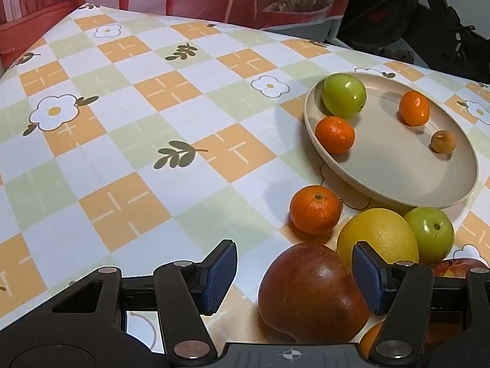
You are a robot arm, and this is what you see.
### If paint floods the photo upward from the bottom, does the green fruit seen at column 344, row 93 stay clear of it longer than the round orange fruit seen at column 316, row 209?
yes

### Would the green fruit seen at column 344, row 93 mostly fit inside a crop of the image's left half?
no

